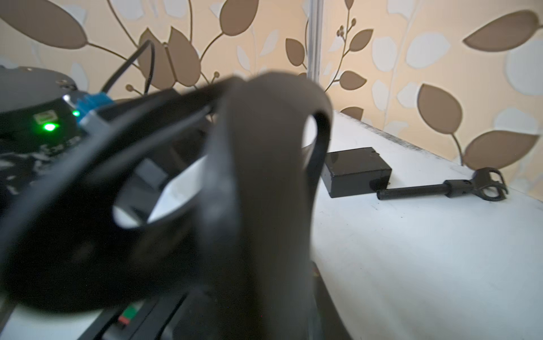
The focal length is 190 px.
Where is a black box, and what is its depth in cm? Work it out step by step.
Location: (357, 171)
Opposite edges: (353, 149), (359, 194)
Size in the image = √((359 − 353)² + (194 − 149)²) = 45 px
Actual size ≈ 7.8 cm
Depth = focal length × actual size ÷ size in the image = 190 × 7.8 ÷ 45 = 32.9 cm
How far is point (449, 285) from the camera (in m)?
0.212
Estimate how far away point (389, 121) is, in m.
0.508
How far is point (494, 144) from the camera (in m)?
0.345
